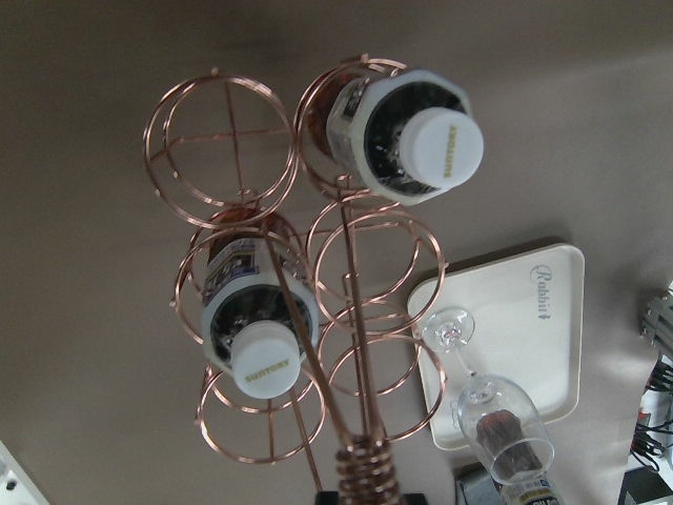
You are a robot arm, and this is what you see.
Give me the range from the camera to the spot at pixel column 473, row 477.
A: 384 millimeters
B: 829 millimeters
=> B
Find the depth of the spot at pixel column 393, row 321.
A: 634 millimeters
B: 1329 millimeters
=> A
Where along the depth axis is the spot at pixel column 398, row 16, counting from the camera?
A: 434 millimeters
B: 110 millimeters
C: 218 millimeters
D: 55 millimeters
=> A
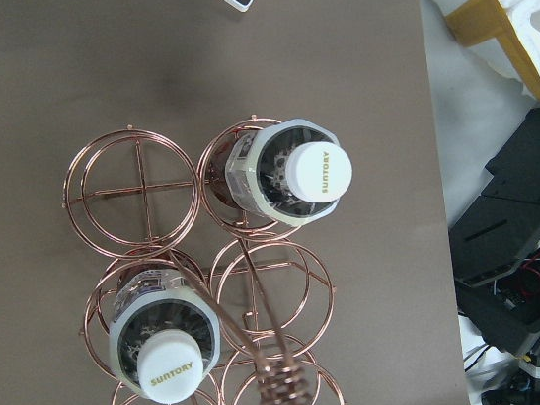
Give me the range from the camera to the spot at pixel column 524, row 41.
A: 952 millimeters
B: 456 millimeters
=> B
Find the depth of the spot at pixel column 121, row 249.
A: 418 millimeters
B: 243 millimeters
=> A
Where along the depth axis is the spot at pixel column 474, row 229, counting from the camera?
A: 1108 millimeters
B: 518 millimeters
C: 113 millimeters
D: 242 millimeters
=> B
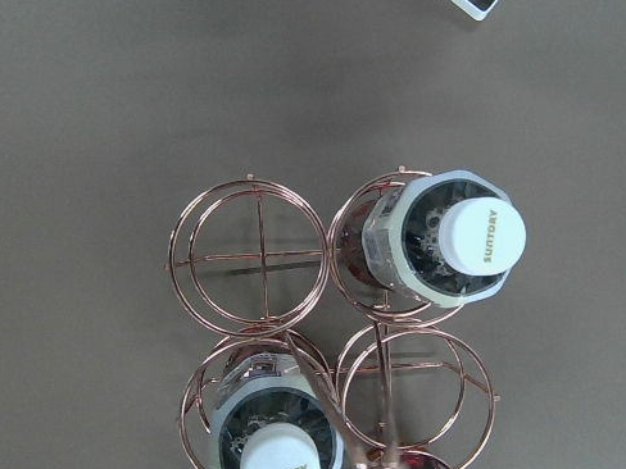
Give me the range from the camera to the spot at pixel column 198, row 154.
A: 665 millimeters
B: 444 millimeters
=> B
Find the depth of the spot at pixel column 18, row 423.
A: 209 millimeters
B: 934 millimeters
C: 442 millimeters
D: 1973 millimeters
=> C
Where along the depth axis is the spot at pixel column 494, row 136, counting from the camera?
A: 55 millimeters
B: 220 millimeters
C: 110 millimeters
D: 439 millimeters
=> D
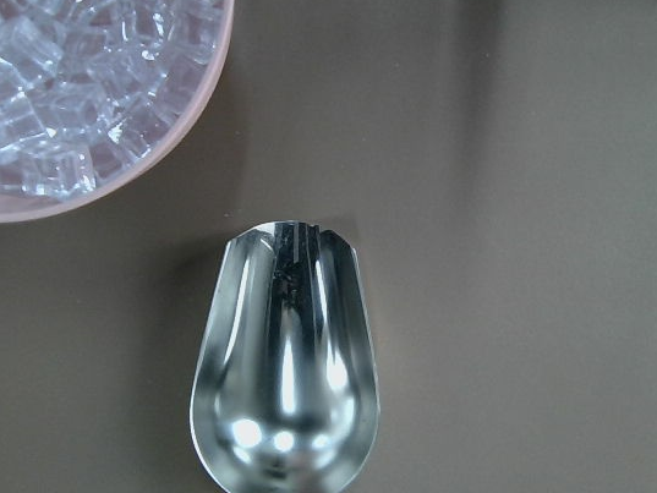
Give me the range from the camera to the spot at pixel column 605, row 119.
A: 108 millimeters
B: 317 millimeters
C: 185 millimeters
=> B
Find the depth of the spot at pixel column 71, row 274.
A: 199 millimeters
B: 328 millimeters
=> B
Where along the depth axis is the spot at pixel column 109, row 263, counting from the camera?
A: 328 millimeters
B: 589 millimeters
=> A
